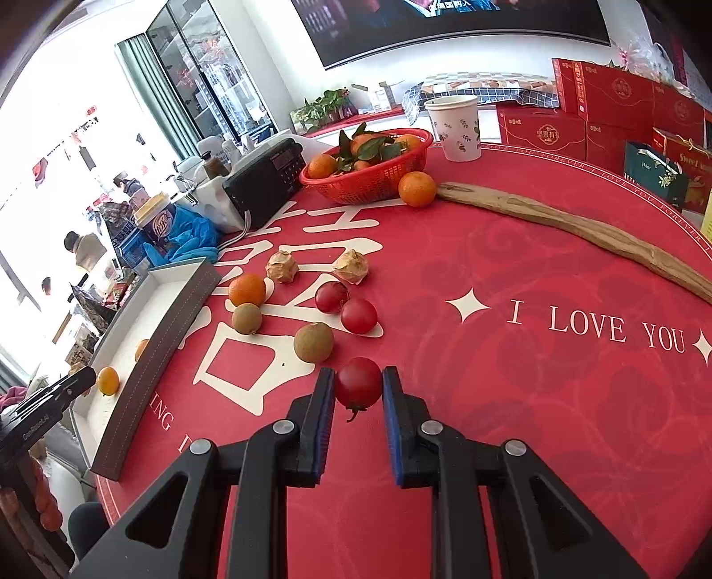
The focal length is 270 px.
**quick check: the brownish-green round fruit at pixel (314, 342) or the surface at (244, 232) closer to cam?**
brownish-green round fruit at pixel (314, 342)

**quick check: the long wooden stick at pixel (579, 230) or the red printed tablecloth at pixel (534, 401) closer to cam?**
red printed tablecloth

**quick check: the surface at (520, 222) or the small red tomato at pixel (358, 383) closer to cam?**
small red tomato at pixel (358, 383)

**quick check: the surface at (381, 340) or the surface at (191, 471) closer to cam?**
surface at (191, 471)

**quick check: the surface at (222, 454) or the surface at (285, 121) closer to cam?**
surface at (222, 454)

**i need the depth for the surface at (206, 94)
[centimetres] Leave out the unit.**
156.0

